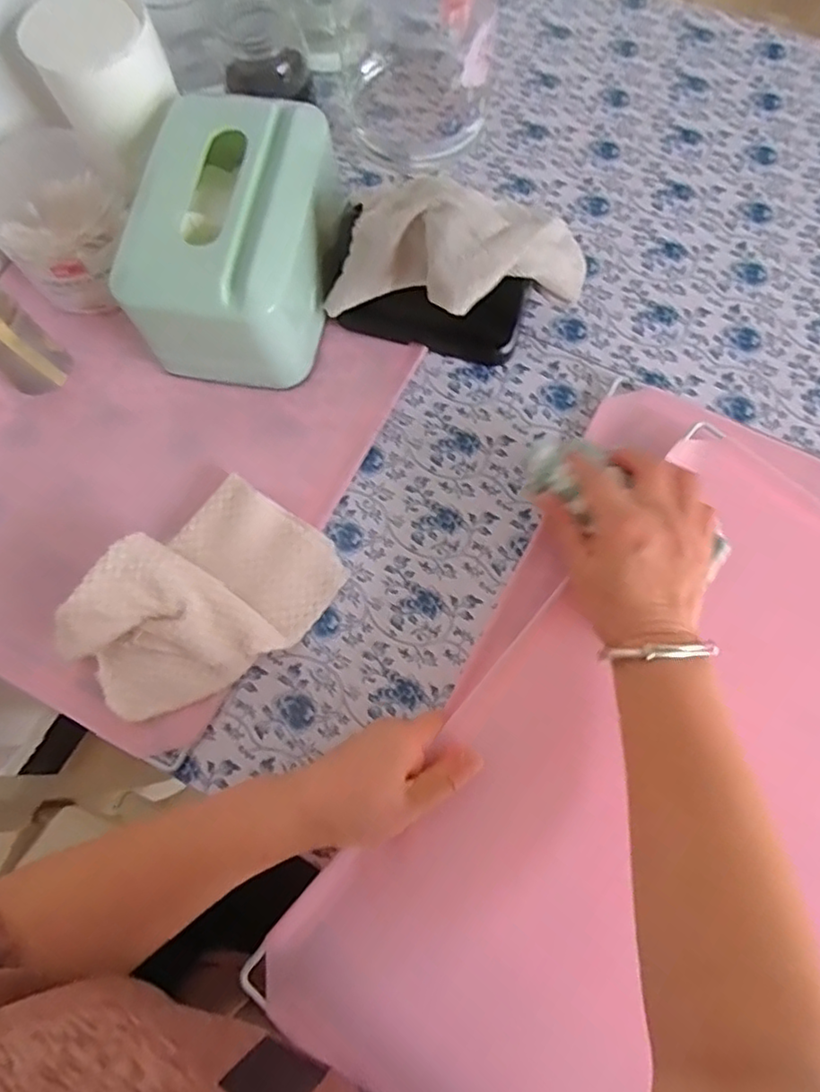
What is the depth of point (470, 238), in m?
0.377
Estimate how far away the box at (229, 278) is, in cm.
44.6
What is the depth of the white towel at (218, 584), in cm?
39.9
